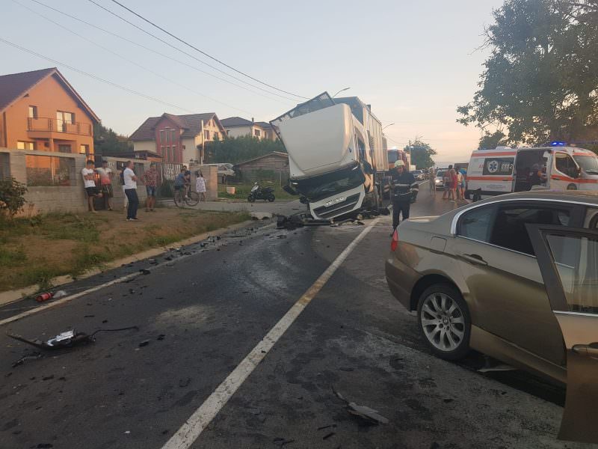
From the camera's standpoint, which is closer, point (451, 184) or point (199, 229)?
point (199, 229)

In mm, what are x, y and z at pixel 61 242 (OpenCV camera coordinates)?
(-5337, 412, 10352)

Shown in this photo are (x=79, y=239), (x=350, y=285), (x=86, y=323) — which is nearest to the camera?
(x=86, y=323)

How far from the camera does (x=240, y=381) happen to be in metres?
3.88

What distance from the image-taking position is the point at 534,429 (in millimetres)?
3117

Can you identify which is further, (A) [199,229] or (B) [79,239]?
(A) [199,229]

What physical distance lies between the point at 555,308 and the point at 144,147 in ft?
223

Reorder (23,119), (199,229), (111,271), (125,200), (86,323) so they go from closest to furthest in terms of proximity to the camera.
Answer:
(86,323), (111,271), (199,229), (125,200), (23,119)

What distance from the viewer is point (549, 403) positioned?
3.47 m

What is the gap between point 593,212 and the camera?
10.5 ft

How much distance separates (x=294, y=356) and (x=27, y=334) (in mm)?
3273

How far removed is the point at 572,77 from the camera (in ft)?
75.5

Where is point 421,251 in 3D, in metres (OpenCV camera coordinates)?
(1.25, 0.27, 4.70)

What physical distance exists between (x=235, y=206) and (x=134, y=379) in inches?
728

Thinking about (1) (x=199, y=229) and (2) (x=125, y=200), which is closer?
(1) (x=199, y=229)

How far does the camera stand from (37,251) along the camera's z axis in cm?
941

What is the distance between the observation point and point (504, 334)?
3.59m

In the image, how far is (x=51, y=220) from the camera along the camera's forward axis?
508 inches

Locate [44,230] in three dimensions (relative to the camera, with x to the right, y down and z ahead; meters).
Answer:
(-6.28, 0.16, 11.36)

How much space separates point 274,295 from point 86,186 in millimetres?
10769

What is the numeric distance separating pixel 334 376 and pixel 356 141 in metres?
11.5

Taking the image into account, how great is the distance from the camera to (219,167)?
48.5m

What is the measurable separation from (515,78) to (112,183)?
23.4 m
